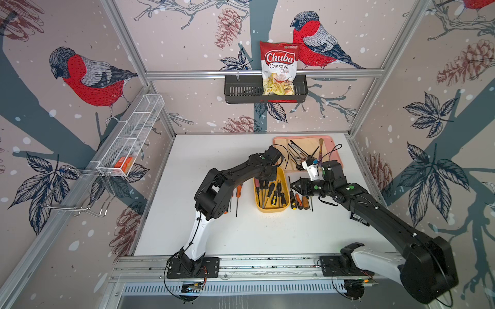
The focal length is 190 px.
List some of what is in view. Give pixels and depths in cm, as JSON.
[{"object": "brown handled screwdriver", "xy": [306, 204], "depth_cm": 90.1}, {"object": "Chuba cassava chips bag", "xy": [279, 60], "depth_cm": 83.0}, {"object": "white wire mesh shelf", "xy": [120, 150], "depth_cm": 74.1}, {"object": "orange item in shelf", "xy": [128, 162], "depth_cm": 67.9}, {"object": "black spoon", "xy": [310, 158], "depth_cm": 109.5}]
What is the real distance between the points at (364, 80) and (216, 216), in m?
1.028
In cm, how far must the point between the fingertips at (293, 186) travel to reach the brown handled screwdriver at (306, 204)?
15.8
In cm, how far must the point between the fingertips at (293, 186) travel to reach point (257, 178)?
17.1
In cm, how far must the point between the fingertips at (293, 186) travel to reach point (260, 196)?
19.9
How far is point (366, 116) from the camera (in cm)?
113.6
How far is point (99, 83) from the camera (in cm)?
71.1
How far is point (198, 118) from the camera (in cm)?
118.4
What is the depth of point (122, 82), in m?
0.825
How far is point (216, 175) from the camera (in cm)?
56.0
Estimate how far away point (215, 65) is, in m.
0.943
